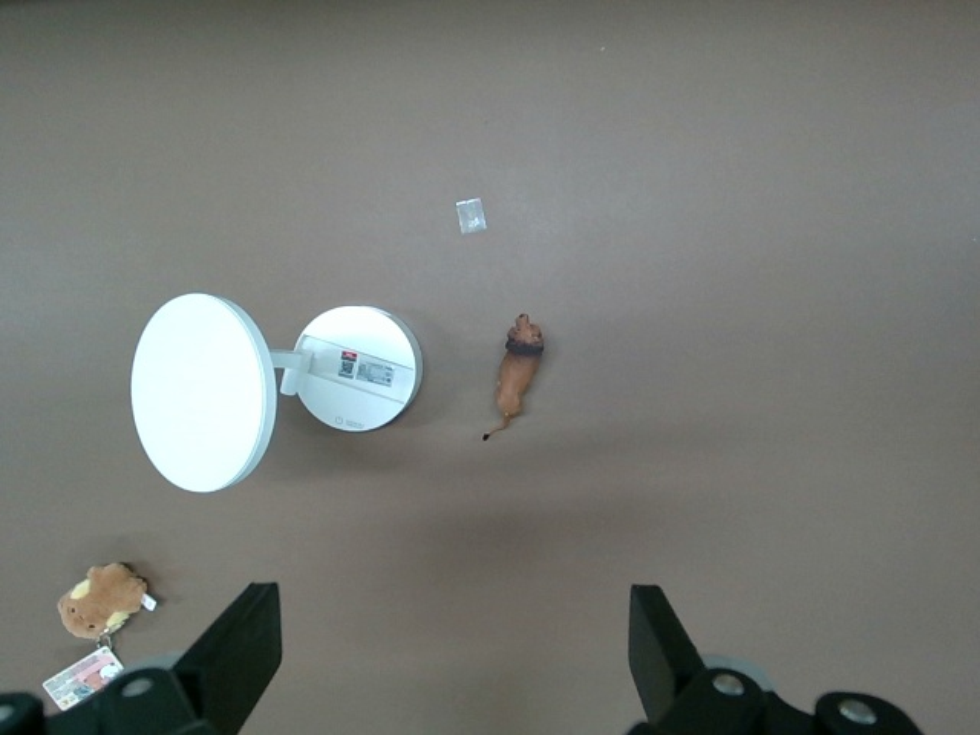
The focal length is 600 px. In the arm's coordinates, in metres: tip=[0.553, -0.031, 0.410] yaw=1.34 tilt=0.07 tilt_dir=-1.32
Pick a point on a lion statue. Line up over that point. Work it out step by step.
Lion statue: pixel (519, 372)
Where the gripper would land: (509, 393)
Error right in the image ≈ 0.010 m
Error up in the image ≈ 0.020 m
Image right, in the arm's axes = (cos(yaw), sin(yaw)) = (cos(1.34), sin(1.34)) = (0.229, 0.973)
Image up, in the arm's axes = (-sin(yaw), cos(yaw)) = (-0.973, 0.229)
Move = error right · image right + error up · image up = 0.010 · (0.229, 0.973) + 0.020 · (-0.973, 0.229) = (-0.017, 0.014) m
New position = tip + move = (0.553, -0.031) + (-0.017, 0.014) = (0.536, -0.017) m
Length of the move = √((-0.017)² + 0.014²) = 0.022 m
Lined up before the move (within 0.02 m)? 0.022 ≥ 0.02, so no
